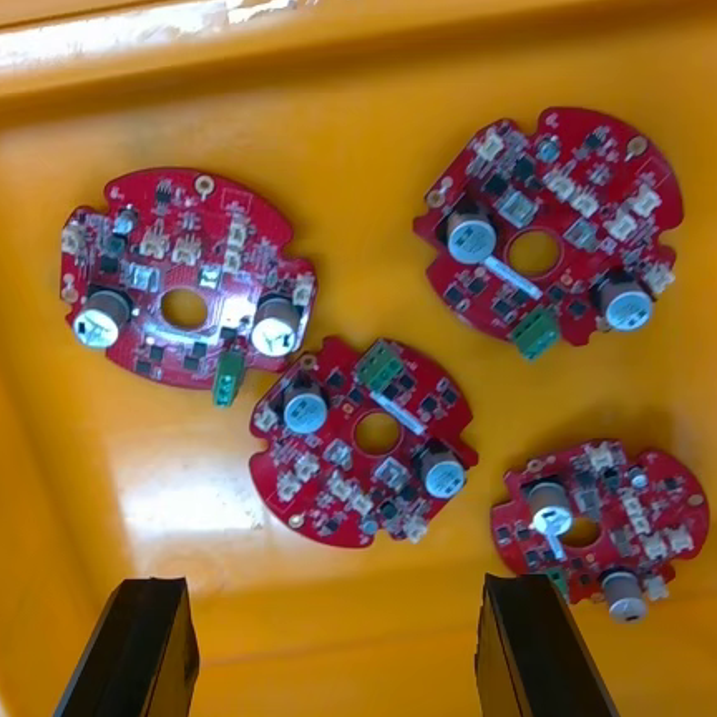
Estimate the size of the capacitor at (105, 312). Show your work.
Physical span ~ 2.1 cm
Edges: (86, 344), (117, 293)
Span in pixels = sqrt((117 - 86)**2 + (344 - 293)**2) = 60 px
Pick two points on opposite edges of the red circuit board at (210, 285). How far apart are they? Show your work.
Physical span ~ 9.0 cm
Edges: (62, 241), (308, 315)
Span in pixels = sqrt((308 - 62)**2 + (315 - 241)**2) = 257 px
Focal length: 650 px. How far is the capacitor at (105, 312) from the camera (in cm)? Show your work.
Distance from the camera = focal length * physical span / span in pixels = 650 * 2.1 / 60 = 22.8 cm
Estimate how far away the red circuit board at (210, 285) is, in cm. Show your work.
Distance from the camera = focal length * physical span / span in pixels = 650 * 9.0 / 257 = 22.8 cm
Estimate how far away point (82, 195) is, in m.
0.232
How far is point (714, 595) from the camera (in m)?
0.307
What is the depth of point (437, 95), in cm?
22.3
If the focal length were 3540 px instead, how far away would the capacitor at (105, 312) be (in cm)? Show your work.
Distance from the camera = focal length * physical span / span in pixels = 3540 * 2.1 / 60 = 123.9 cm
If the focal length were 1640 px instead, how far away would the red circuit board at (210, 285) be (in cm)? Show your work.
Distance from the camera = focal length * physical span / span in pixels = 1640 * 9.0 / 257 = 57.4 cm
